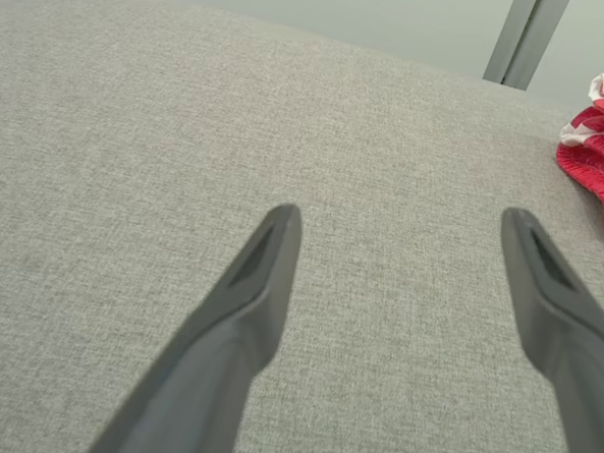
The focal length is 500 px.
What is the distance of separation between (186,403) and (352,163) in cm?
23.6

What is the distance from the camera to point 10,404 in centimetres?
18.2

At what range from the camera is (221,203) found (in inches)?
10.04

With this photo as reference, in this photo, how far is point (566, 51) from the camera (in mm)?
692

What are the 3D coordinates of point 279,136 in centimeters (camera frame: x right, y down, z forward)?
(-1.2, -5.5, 30.3)

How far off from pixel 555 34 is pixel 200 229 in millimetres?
675

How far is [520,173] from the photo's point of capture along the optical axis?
31.4 centimetres

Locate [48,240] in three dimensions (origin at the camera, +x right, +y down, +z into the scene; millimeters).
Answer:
(-105, 5, 228)

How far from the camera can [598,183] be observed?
28.7cm

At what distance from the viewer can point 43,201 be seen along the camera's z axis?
0.244 meters

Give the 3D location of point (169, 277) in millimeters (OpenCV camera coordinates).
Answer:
(-54, 21, 222)

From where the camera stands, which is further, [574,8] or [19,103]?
[574,8]

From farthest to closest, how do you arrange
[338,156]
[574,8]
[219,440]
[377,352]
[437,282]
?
[574,8], [338,156], [437,282], [377,352], [219,440]

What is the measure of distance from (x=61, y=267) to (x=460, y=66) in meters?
0.679

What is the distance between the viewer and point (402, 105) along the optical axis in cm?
36.0

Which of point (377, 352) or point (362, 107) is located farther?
point (362, 107)

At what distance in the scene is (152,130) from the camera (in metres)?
0.292

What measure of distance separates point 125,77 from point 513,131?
274 millimetres

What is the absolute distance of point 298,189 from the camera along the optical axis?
0.270 metres

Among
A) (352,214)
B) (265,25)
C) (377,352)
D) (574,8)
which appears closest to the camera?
(377,352)

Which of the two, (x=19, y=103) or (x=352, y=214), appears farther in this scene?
(x=19, y=103)

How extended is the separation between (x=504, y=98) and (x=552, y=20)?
0.370m

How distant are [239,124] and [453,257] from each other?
0.151m
